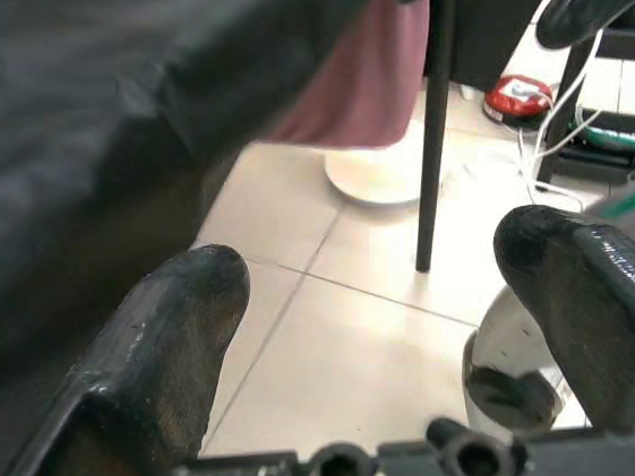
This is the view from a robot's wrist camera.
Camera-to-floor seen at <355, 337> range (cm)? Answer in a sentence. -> The estimated depth of the floor seen at <355, 337> from the camera is 84.3 cm.
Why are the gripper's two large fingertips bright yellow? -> The gripper's fingertips are not bright yellow; they are black.
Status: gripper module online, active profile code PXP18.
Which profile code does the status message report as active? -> The status message reports PXP18 as the active profile code.
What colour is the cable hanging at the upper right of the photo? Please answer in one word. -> White
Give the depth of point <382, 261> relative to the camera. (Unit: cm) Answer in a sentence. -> The depth of point <382, 261> is 90.9 cm.
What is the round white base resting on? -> The tiled floor
